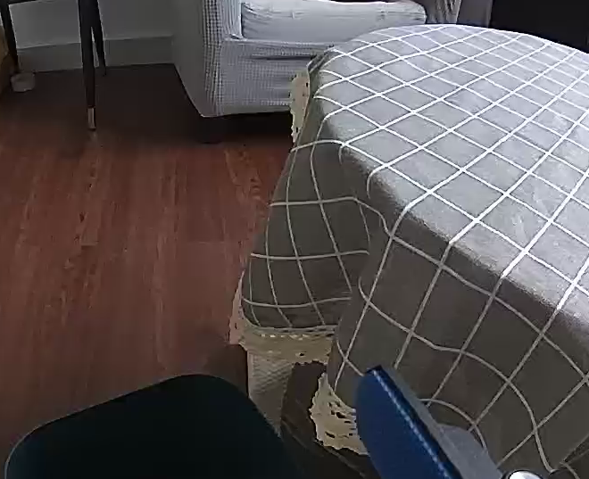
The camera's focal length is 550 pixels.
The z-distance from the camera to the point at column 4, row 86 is 59 inches.
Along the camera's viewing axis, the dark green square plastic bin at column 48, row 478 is 17 inches out.
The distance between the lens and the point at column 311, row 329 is 17 inches.
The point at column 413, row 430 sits 4 inches from the camera.
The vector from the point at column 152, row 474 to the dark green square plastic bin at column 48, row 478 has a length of 6 inches.
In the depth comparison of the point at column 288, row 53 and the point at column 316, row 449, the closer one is the point at column 316, row 449.
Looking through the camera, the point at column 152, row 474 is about 22 inches away.
